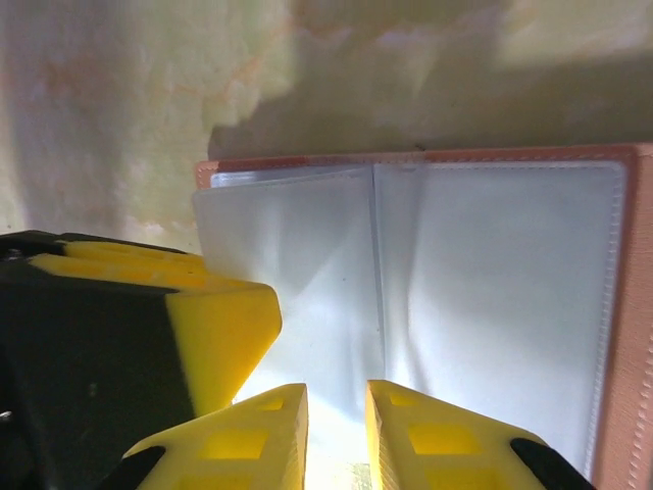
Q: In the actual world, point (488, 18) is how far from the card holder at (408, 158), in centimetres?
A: 3.9 centimetres
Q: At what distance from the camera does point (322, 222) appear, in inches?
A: The camera is 4.8 inches from point (322, 222).
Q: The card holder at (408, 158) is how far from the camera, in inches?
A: The card holder at (408, 158) sits about 4.5 inches away.
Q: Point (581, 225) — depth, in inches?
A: Its depth is about 3.5 inches.
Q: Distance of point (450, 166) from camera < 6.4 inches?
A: yes
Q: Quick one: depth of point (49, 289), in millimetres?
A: It's 79 millimetres away.
